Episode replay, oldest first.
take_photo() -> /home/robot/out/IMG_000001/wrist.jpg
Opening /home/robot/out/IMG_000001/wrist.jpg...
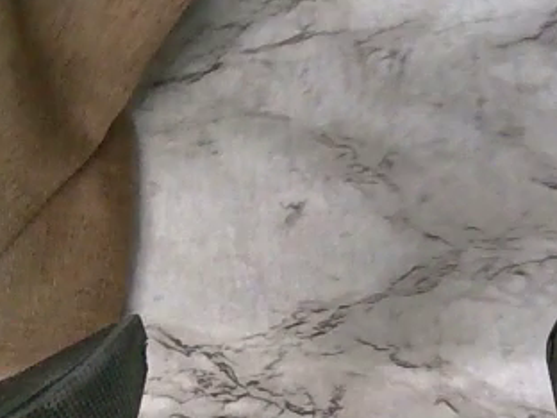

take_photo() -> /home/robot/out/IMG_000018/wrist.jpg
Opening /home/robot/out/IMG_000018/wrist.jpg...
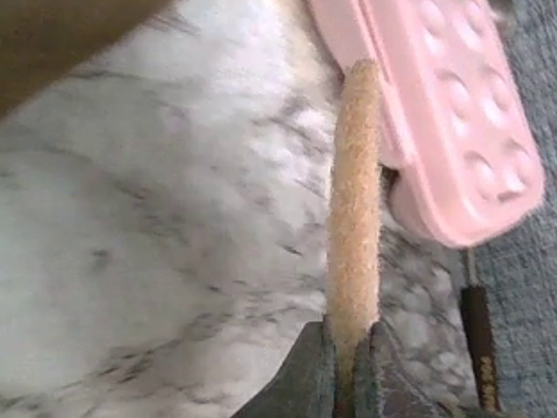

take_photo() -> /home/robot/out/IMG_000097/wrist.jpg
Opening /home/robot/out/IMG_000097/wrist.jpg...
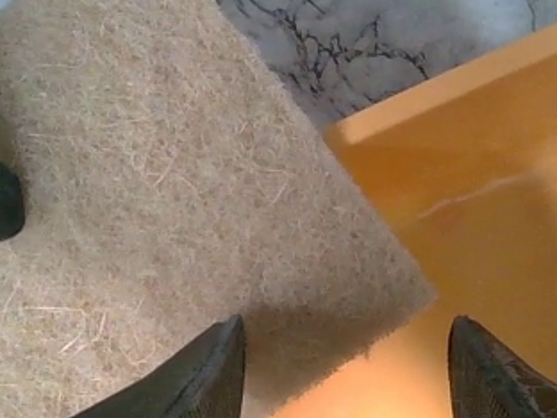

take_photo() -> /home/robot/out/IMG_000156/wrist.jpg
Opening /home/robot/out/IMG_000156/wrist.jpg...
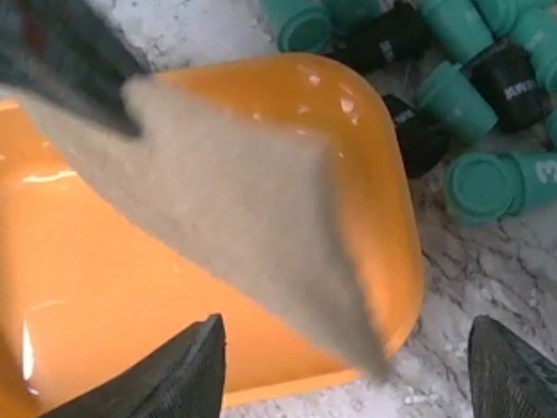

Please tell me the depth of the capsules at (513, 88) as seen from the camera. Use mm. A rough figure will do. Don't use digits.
three hundred seventy-seven millimetres

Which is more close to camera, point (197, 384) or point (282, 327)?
point (197, 384)

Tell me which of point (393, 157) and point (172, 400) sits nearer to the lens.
point (172, 400)

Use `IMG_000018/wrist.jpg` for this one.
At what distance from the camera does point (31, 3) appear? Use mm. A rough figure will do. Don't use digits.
two hundred twenty-six millimetres

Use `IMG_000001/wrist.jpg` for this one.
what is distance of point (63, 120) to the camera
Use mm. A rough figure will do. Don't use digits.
two hundred fifty-three millimetres

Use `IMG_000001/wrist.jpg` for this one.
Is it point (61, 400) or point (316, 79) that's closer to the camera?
point (61, 400)

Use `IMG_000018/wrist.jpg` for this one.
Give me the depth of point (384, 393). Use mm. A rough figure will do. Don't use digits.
ninety-seven millimetres

